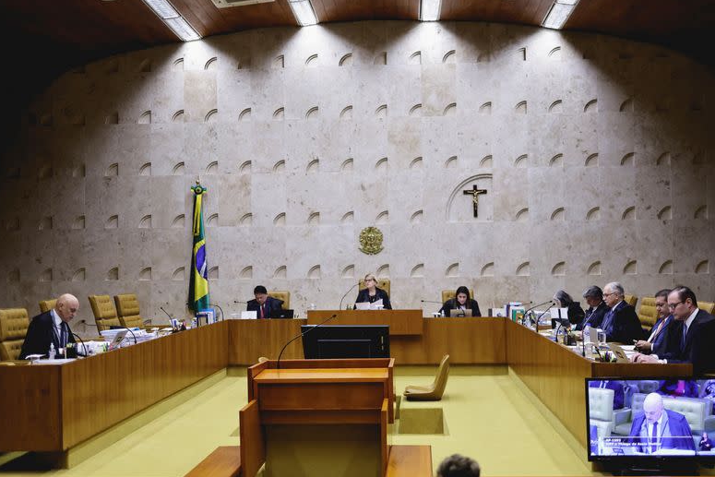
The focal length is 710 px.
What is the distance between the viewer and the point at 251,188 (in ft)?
36.0

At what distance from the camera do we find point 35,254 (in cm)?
1116

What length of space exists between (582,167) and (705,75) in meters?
2.31

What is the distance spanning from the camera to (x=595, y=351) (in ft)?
17.0

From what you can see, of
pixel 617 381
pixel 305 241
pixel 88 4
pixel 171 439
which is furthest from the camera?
pixel 305 241

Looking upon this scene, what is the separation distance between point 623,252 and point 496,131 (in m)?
2.60

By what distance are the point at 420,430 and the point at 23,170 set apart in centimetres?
820

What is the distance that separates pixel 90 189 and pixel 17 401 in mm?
6964

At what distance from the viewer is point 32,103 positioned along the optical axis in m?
11.4

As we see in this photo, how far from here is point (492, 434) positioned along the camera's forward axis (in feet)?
18.5

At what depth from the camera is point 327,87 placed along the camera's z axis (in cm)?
1098

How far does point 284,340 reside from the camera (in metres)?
8.56

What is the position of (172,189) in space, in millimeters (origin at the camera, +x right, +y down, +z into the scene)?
(-2870, -761, 11058)

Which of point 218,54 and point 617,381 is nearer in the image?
point 617,381

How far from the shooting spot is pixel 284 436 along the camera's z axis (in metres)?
4.47

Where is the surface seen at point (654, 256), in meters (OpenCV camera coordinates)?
(4.40, 0.26, 10.50)

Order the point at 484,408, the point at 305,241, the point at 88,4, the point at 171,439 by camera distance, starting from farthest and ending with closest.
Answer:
1. the point at 305,241
2. the point at 88,4
3. the point at 484,408
4. the point at 171,439

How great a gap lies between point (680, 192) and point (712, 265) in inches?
45.9

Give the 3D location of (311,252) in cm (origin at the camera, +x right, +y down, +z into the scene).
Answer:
(-71, 21, 1087)

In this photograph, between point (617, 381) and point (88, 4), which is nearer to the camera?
point (617, 381)

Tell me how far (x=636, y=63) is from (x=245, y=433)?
9093 mm

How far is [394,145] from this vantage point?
10853 mm

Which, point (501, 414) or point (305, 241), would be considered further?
point (305, 241)
